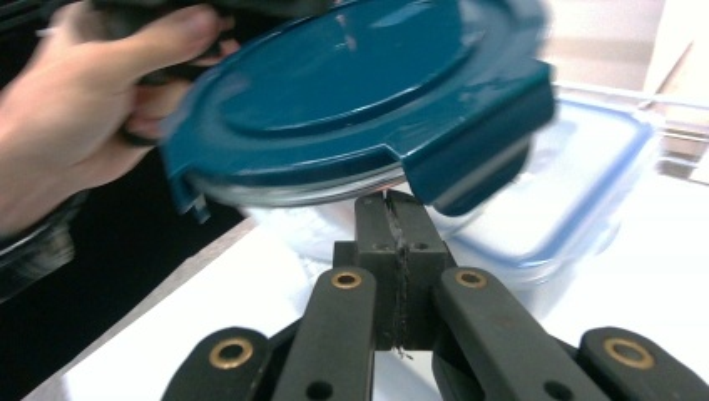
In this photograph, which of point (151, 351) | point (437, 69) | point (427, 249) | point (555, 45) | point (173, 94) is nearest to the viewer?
point (427, 249)

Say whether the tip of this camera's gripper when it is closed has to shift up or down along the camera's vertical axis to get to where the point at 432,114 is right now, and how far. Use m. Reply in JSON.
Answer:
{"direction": "up", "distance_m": 0.029}

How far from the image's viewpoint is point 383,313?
0.08 metres

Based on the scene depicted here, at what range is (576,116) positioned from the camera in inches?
7.99

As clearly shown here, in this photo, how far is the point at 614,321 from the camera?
1.186 feet

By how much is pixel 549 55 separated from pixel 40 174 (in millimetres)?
1833

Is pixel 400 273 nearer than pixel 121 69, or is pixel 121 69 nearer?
pixel 400 273

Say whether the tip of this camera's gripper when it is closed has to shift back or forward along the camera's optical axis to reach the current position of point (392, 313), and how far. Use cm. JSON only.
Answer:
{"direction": "back", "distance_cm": 3.2}

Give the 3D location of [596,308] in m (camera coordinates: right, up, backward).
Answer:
(0.251, -0.112, -0.374)

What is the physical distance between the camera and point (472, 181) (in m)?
0.10

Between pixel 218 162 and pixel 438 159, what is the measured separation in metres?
0.06

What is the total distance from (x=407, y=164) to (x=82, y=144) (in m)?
0.19

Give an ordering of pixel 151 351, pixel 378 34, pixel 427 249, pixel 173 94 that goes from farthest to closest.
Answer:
1. pixel 151 351
2. pixel 173 94
3. pixel 378 34
4. pixel 427 249

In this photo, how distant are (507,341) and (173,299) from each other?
579 mm

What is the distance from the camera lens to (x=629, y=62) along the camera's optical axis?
1.41m

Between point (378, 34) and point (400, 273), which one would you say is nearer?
point (400, 273)

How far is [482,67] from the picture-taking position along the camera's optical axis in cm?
13.2

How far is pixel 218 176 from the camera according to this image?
101mm

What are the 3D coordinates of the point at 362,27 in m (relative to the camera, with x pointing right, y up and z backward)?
(0.004, 0.083, -0.174)

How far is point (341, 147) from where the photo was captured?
0.312 feet

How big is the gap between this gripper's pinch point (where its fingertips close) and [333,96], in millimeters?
43

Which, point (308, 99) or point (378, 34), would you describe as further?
point (378, 34)

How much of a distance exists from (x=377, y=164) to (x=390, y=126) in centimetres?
1.2

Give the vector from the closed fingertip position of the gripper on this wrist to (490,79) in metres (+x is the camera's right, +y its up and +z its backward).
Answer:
(0.039, 0.048, -0.013)

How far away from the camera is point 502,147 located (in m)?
0.10

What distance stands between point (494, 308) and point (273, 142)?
76mm

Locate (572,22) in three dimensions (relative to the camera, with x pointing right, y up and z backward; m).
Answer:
(0.880, 0.715, -1.449)
